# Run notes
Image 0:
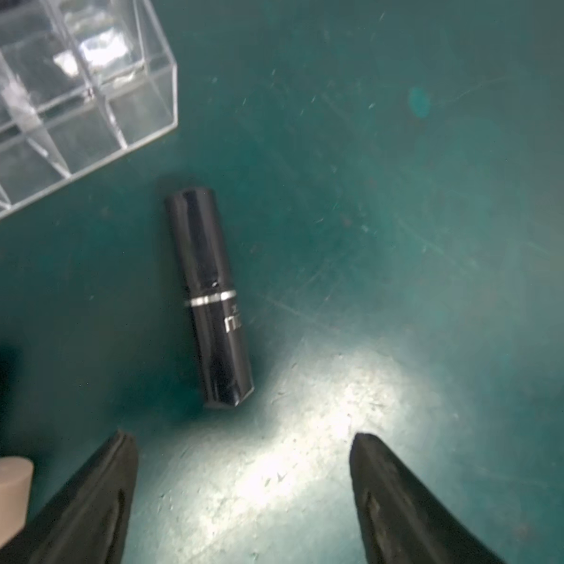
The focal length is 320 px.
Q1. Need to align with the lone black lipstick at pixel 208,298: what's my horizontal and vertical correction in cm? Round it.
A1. 1 centimetre to the left, 3 centimetres up

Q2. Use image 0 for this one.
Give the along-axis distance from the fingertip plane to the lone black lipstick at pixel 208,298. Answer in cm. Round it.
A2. 4 centimetres

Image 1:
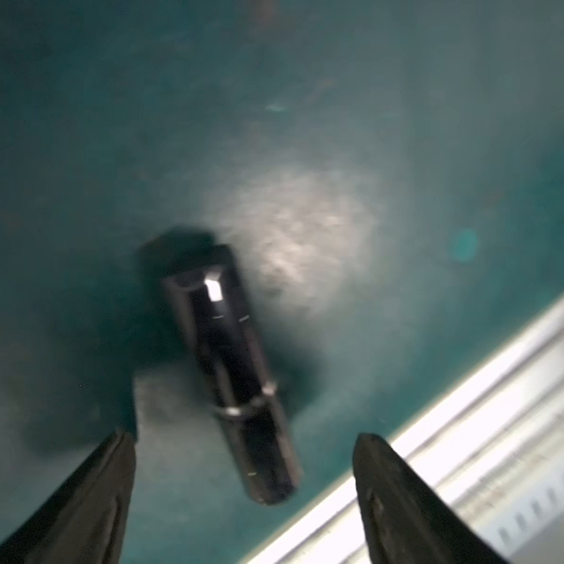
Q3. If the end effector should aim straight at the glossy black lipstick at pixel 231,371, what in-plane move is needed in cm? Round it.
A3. 0 centimetres to the left, 3 centimetres up

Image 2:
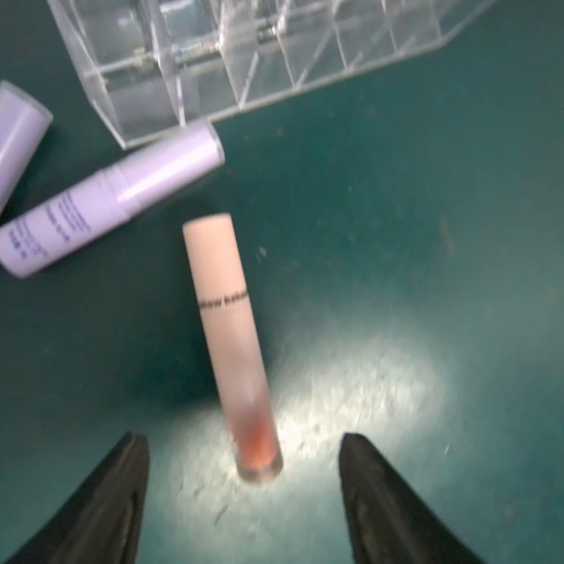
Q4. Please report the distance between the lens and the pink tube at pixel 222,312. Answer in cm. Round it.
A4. 11 centimetres

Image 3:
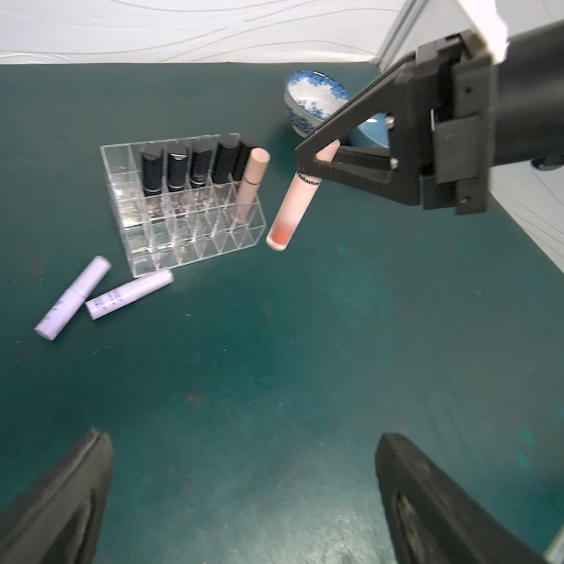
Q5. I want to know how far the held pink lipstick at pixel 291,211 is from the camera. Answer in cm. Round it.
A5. 22 centimetres

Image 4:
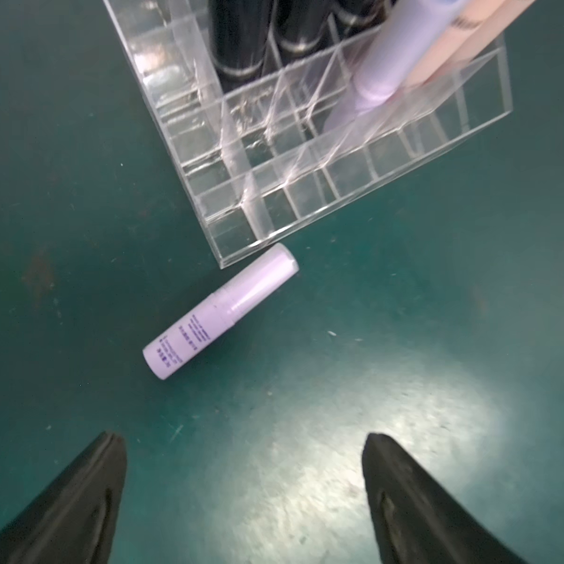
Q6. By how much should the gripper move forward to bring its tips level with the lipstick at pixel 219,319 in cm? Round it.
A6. 6 centimetres

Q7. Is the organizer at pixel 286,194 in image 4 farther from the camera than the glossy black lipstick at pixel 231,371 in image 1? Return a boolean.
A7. true

